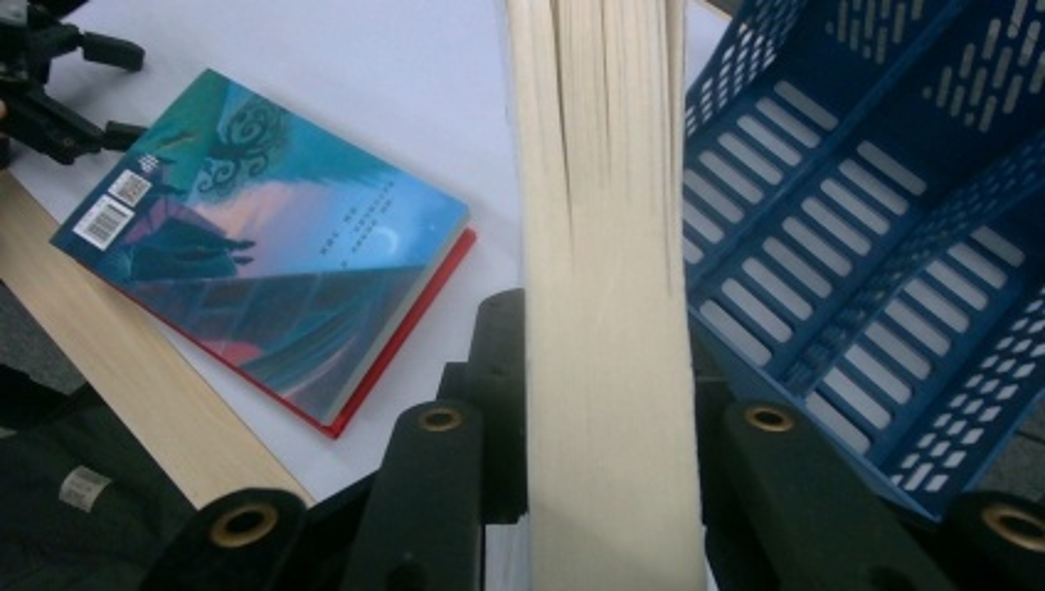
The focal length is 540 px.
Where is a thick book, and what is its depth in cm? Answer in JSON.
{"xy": [282, 242], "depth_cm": 35.9}
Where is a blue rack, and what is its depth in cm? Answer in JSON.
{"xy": [866, 171], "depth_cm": 41.2}
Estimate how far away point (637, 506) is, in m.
0.070
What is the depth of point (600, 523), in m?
0.069
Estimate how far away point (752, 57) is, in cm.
38.0
